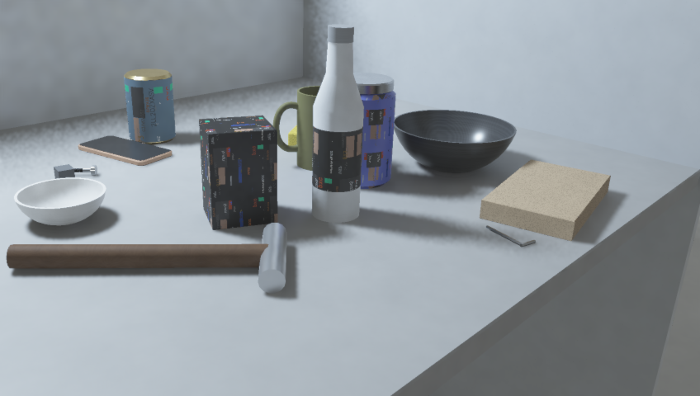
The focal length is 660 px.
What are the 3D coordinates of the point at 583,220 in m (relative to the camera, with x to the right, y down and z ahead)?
(0.288, 0.028, 0.821)

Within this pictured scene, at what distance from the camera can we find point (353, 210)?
2.680 feet

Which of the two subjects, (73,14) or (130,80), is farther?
(73,14)

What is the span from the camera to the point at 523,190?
0.866 metres

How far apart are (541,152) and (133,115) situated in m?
0.669

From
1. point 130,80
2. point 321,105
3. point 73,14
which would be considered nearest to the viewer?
point 321,105

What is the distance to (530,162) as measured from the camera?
0.972m

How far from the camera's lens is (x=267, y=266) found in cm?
64.7

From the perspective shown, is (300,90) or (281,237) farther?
(300,90)

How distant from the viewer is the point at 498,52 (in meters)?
1.242

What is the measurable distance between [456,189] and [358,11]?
0.657 metres

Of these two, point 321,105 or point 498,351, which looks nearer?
point 321,105

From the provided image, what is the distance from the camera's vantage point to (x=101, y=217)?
0.802 metres

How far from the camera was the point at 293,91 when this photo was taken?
1.467m

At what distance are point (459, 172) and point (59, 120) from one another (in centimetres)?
71.9

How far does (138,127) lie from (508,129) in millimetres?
584

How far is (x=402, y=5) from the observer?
4.468 feet

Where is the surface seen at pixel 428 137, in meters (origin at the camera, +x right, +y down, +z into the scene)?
(0.127, -0.099, 1.085)

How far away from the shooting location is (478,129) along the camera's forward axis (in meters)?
1.080

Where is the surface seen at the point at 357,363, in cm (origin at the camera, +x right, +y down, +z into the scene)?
(0.6, 13.7, 54.9)

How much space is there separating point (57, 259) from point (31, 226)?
13.4cm

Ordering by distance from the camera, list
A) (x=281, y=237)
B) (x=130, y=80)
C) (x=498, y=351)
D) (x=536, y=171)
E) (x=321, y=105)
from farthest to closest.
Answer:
(x=498, y=351)
(x=130, y=80)
(x=536, y=171)
(x=321, y=105)
(x=281, y=237)

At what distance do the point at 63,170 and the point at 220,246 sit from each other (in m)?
0.320
